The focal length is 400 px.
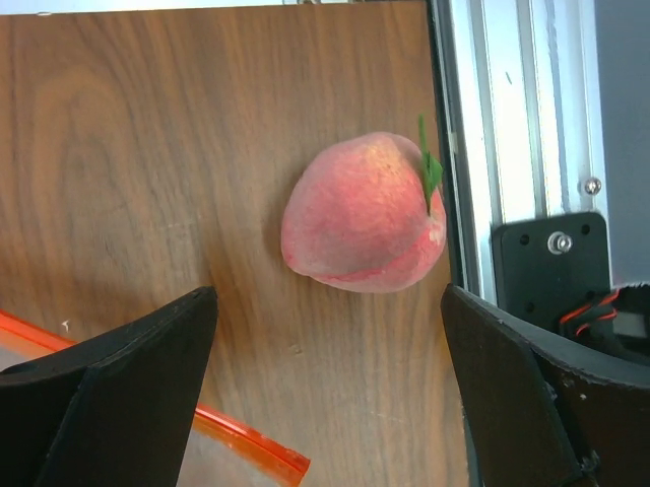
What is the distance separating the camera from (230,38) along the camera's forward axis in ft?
0.667

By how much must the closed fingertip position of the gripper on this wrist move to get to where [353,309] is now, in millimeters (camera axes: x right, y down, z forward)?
(13, 16, 76)

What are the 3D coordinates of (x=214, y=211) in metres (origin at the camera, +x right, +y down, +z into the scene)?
(-0.062, -0.020, 0.209)

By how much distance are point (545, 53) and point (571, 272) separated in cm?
13.0

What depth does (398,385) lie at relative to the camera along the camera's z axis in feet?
0.766

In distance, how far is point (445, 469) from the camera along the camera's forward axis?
0.243 meters

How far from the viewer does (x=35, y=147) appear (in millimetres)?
193

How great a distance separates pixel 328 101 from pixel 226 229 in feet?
0.286

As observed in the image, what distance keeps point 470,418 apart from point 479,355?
0.022 metres

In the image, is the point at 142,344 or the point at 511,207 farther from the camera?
the point at 511,207

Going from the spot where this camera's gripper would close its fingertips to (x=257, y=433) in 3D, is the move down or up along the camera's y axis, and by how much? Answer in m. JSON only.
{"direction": "down", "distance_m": 0.056}

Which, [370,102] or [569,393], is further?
[370,102]

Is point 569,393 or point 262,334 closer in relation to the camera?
point 569,393

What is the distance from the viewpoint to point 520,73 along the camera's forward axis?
22.8 cm

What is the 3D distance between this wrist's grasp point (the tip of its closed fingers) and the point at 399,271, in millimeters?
35

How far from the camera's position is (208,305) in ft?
0.450

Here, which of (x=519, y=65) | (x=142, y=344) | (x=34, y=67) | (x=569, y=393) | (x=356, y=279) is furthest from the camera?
(x=519, y=65)

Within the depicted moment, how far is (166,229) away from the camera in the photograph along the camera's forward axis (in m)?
0.205

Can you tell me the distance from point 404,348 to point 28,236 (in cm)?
20.6

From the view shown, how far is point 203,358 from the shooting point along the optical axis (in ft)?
0.430

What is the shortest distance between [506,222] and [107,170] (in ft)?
0.718

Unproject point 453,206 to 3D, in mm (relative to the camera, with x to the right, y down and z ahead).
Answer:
(70, -25, 234)

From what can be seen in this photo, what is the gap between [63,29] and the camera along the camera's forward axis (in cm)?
19.1

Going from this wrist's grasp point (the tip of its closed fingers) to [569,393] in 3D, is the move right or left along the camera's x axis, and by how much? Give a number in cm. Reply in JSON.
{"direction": "right", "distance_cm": 4.3}

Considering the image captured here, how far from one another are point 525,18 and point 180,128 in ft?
0.663

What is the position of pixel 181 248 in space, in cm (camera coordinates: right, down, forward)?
(-7.9, -0.1, 20.7)

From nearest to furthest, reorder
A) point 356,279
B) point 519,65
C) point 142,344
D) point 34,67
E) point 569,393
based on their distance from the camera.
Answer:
point 569,393 → point 142,344 → point 356,279 → point 34,67 → point 519,65
